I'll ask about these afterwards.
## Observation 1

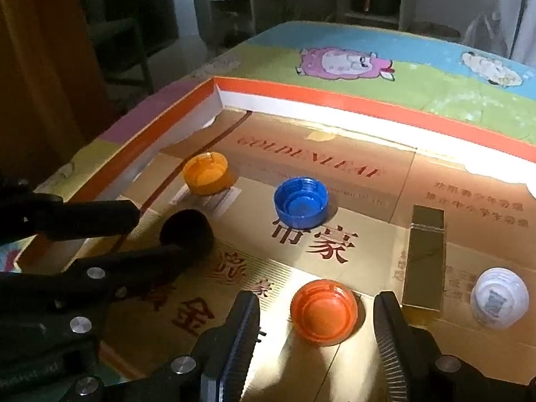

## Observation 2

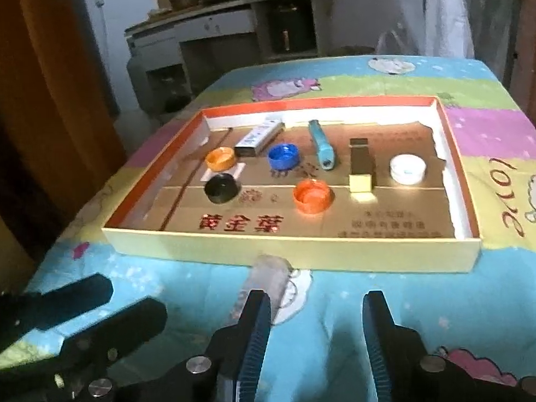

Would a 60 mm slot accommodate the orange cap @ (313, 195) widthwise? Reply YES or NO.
YES
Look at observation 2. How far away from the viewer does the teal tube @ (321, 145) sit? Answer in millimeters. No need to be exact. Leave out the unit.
304
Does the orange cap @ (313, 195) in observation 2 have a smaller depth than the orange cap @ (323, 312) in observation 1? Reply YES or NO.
NO
